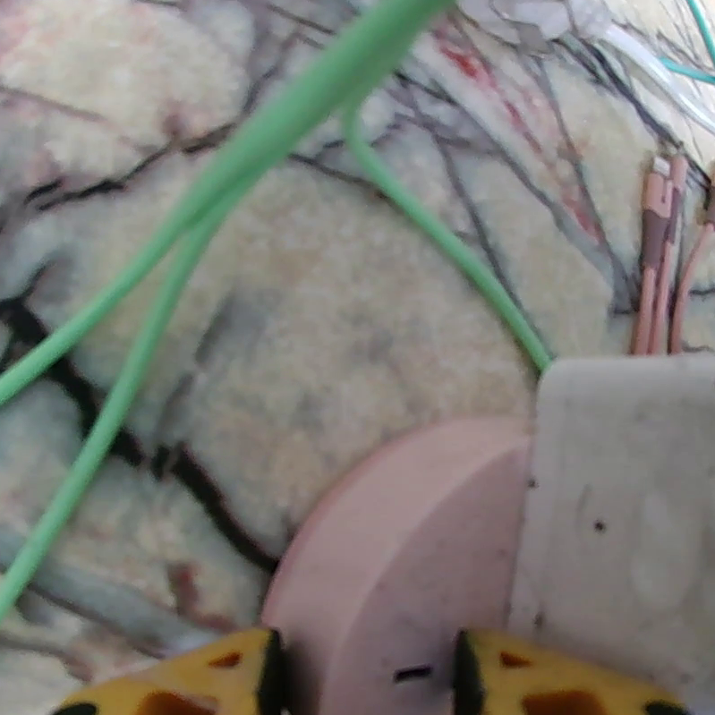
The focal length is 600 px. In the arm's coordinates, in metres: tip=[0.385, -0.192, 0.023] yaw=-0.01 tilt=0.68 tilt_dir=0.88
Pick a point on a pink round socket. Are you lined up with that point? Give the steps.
Pink round socket: at (405, 527)
Going straight down, the gripper lands at: (342, 635)
Gap right in the picture ≈ 0.005 m
Gap up in the picture ≈ 0.021 m
Picture right, in the arm's axes = (cos(yaw), sin(yaw)) = (cos(-0.01), sin(-0.01)) = (1.000, -0.010)
Picture up, in the arm's axes = (-sin(yaw), cos(yaw)) = (0.010, 1.000)
Move = gap right * picture right + gap up * picture up = 0.005 * (1.000, -0.010) + 0.021 * (0.010, 1.000) = (0.005, 0.021) m
Target = tip + move = (0.385, -0.192) + (0.005, 0.021) = (0.390, -0.171) m
Distance to move = sqrt(0.005^2 + 0.021^2) = 0.022 m
Lined up (within 0.02 m)? 0.022 >= 0.02, so no
